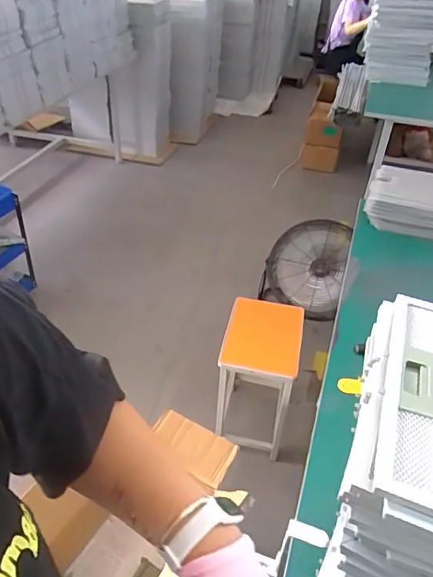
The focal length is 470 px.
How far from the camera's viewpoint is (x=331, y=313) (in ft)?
6.960

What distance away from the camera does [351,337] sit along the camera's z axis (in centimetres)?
145.5

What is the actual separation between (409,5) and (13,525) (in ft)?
9.139

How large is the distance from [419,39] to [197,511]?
8.674 ft

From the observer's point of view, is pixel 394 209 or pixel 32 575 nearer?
pixel 32 575

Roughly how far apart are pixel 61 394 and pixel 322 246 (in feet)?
6.579

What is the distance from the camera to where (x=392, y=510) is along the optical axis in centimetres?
35.7

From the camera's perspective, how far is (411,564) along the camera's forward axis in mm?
442

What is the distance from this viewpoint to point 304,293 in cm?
211.8

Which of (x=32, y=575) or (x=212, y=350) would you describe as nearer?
(x=32, y=575)

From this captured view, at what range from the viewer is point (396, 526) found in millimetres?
432

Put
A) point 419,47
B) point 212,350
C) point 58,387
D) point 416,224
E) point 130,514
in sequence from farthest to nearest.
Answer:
point 419,47 → point 212,350 → point 416,224 → point 130,514 → point 58,387

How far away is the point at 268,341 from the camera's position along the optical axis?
60.22 inches

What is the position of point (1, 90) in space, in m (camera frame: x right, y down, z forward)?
(-0.950, -0.875, 2.036)

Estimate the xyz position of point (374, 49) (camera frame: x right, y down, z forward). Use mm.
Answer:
(799, -1211, 2442)

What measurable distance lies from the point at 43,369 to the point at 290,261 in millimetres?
1868

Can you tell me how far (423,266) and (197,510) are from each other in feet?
4.035

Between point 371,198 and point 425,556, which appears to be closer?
point 425,556

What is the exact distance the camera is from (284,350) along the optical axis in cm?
149.4

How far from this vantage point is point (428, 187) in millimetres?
1387

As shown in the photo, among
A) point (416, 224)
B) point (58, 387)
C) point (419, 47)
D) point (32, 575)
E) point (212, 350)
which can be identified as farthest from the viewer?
point (419, 47)

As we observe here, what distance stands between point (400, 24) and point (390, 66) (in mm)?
193

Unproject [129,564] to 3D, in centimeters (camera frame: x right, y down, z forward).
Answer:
(-22.6, 71.1, 121.4)
